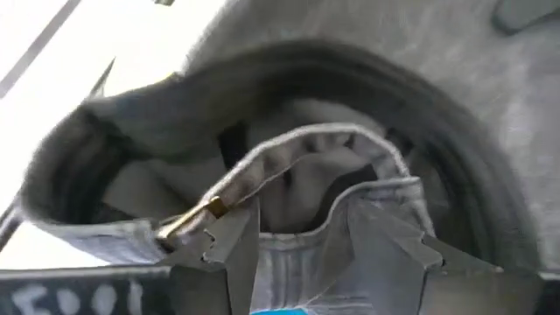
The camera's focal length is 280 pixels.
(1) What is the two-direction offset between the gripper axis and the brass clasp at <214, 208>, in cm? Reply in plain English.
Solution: Slide 3.2 cm to the left and 1.0 cm up.
